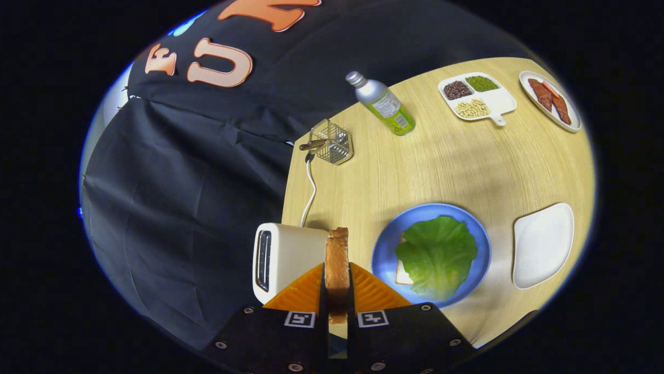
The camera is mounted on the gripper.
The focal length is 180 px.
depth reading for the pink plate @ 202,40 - not in frame
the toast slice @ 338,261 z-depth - 111 millimeters
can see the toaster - yes
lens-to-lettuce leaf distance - 217 millimeters
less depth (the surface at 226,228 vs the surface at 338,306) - the surface at 338,306
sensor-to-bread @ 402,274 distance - 256 millimeters
